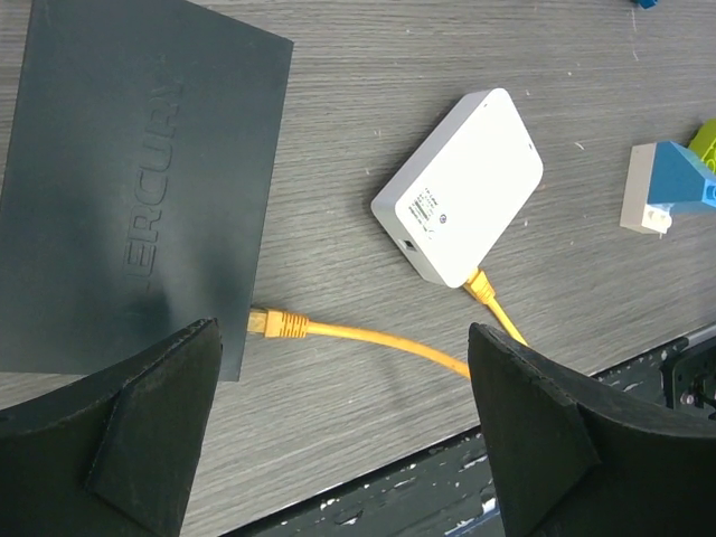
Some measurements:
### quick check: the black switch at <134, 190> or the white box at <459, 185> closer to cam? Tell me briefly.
The black switch, I think.

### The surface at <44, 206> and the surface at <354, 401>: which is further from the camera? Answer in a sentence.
The surface at <354, 401> is the farther one.

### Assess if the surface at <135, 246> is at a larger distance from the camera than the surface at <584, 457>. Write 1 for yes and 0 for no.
1

